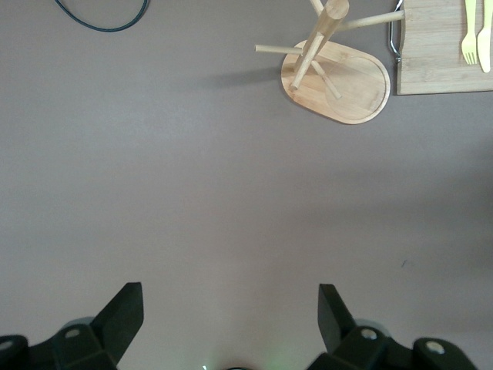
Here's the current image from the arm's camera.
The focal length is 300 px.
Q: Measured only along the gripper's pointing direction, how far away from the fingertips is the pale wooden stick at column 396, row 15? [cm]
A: Estimated 20.3 cm.
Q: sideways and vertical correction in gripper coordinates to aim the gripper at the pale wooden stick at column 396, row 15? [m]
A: Move 0.181 m to the right and 0.246 m up.
